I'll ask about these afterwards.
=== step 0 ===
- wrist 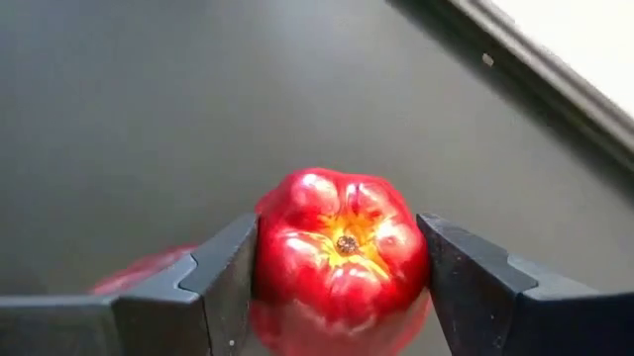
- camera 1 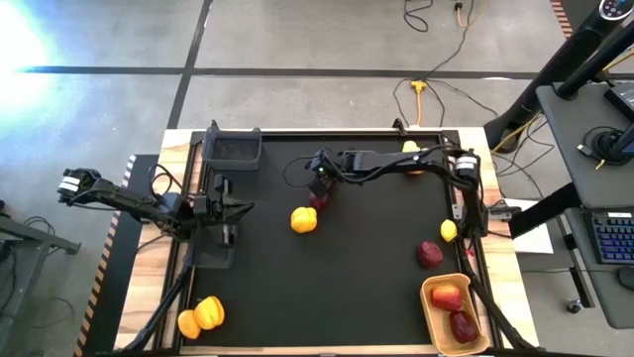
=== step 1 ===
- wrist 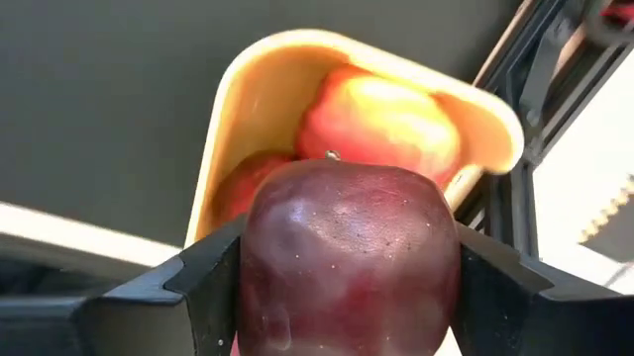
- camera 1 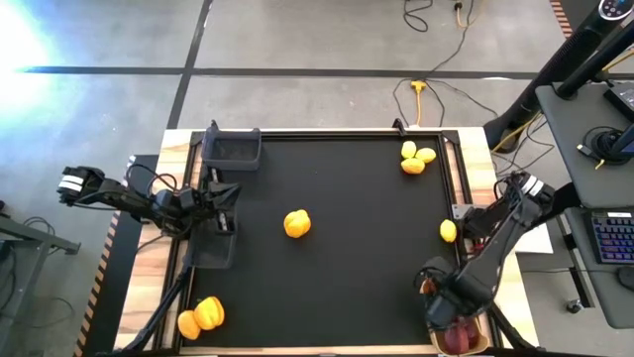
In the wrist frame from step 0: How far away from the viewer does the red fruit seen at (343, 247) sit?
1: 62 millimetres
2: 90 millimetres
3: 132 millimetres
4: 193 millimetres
2

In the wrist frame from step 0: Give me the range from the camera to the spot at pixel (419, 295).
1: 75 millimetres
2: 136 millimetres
1

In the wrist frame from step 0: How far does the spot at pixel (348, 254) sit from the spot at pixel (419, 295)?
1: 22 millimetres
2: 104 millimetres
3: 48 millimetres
1

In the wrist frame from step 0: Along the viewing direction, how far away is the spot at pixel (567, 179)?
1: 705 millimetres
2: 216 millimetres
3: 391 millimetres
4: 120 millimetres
2

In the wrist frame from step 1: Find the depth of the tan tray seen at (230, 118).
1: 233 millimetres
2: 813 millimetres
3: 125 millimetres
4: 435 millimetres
3

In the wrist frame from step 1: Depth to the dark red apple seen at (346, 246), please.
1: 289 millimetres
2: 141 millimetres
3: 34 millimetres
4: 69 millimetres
4

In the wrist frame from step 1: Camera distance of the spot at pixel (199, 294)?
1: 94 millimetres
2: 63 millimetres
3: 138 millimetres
2

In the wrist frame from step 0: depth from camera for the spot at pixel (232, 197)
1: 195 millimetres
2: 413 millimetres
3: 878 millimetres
1

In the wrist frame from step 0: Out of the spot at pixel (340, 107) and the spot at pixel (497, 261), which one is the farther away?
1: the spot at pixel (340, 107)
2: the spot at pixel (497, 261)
1

